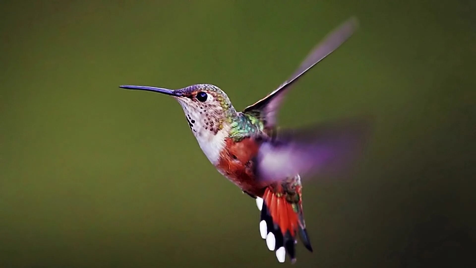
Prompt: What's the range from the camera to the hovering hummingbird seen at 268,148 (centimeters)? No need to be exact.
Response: 21 centimetres.

